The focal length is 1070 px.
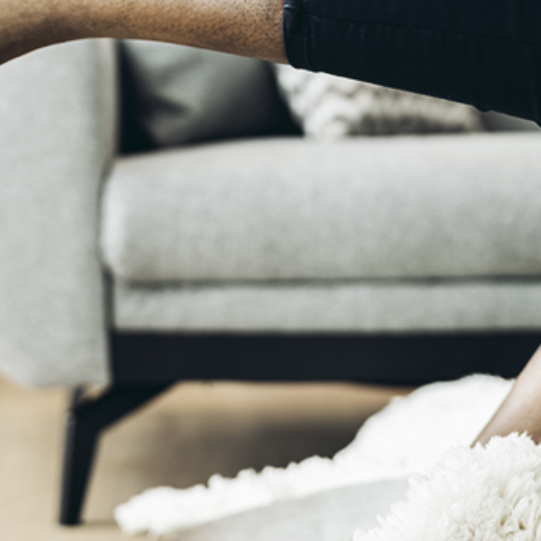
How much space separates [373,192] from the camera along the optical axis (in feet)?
3.74

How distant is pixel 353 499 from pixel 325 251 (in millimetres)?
337

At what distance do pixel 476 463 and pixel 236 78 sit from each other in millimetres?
880

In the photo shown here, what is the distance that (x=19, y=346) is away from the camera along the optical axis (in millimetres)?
1156

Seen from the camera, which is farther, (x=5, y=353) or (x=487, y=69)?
(x=5, y=353)

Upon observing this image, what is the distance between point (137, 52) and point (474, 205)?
0.49 m

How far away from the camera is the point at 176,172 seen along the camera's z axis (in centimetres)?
116

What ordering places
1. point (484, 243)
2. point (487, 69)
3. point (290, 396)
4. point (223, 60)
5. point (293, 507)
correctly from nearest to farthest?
point (487, 69) < point (293, 507) < point (484, 243) < point (223, 60) < point (290, 396)

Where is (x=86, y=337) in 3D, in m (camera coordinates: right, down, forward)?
(-0.19, 0.07, 1.16)

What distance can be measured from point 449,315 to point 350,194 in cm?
17

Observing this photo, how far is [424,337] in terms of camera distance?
3.84 feet

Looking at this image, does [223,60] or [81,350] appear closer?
[81,350]

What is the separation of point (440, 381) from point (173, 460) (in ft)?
1.23

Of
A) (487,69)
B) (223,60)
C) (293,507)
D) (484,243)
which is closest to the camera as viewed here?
(487,69)

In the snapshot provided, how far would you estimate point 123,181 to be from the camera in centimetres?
116

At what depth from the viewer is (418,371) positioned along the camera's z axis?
3.86ft

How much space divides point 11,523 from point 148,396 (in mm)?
195

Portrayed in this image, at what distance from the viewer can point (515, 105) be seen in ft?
1.85

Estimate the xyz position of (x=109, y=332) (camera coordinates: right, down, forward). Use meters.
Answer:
(-0.17, 0.07, 1.17)

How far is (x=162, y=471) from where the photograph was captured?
133 cm

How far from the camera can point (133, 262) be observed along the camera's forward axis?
3.75 ft

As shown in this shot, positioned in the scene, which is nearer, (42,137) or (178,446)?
(42,137)

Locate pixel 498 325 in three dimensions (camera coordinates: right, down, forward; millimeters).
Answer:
(249, 60, 1159)
